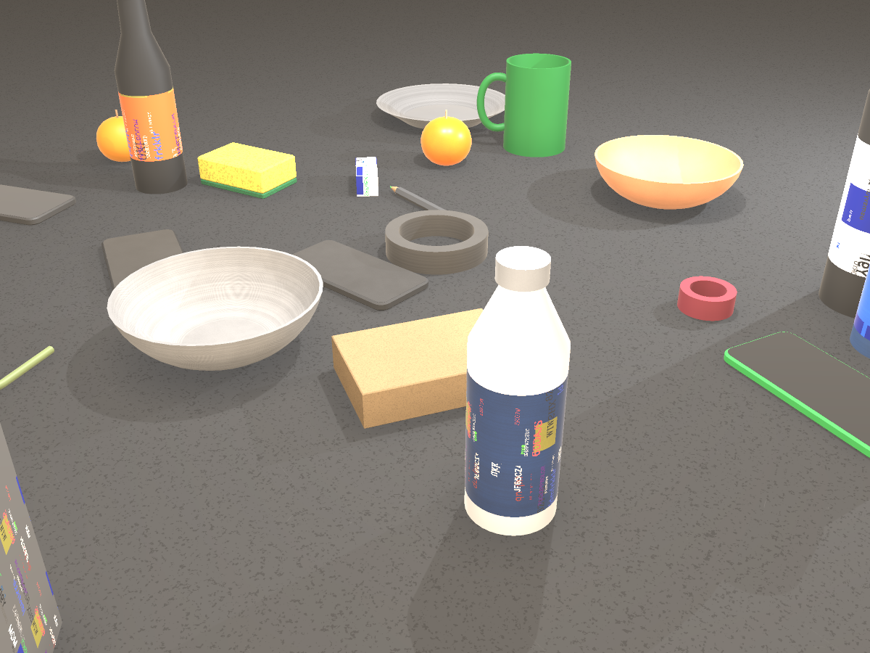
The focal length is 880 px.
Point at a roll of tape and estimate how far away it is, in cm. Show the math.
Position in the image: (436, 255)
Opposite edges: (386, 242), (487, 242)
Size in pixels = 487 - 386 = 101 px
True size ≈ 9.9 cm
Distance from the camera = focal length * true size / size in pixels = 880 * 9.9 / 101 = 86.3 cm
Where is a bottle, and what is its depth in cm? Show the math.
Position in the image: (515, 399)
Opposite edges: (466, 388), (566, 393)
Size in pixels = sqrt((566 - 466)^2 + (393 - 388)^2) = 100 px
True size ≈ 5.7 cm
Distance from the camera = focal length * true size / size in pixels = 880 * 5.7 / 100 = 50.2 cm
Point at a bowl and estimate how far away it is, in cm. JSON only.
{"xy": [216, 306], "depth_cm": 77.1}
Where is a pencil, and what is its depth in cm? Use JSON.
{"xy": [415, 199], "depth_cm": 98.9}
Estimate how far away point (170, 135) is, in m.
1.003
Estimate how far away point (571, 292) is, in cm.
81.3
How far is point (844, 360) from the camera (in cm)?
70.9
